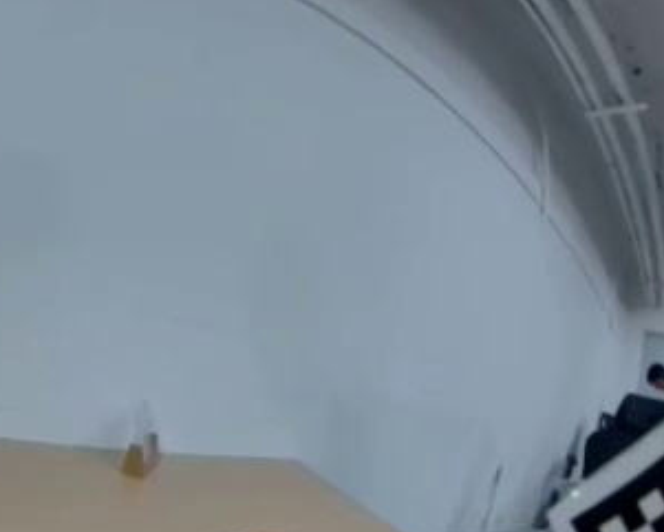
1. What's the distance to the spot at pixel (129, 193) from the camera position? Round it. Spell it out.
sixty-one centimetres
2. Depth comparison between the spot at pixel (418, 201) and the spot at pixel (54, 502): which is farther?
the spot at pixel (418, 201)
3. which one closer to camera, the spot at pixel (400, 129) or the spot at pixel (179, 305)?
the spot at pixel (179, 305)
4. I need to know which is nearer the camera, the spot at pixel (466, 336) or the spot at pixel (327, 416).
the spot at pixel (327, 416)
